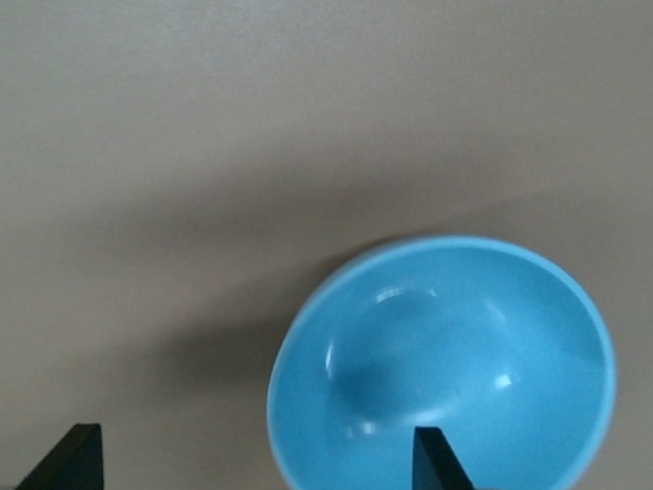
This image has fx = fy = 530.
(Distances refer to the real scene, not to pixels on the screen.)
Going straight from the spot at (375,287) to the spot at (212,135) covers 9.8 cm.
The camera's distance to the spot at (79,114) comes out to 20.7 cm.
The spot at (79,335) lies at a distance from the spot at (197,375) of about 5.7 cm.
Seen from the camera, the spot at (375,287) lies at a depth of 24.0 cm.
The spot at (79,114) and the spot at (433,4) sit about 15.1 cm from each other.
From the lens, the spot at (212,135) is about 21.7 cm away.
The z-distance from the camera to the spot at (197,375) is 24.8 cm.
